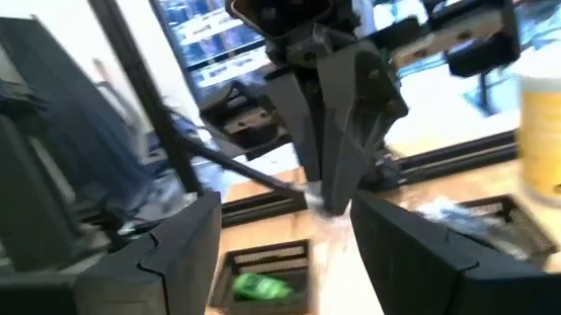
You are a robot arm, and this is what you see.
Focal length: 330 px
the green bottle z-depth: 20.2 inches
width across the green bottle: 1.4 inches
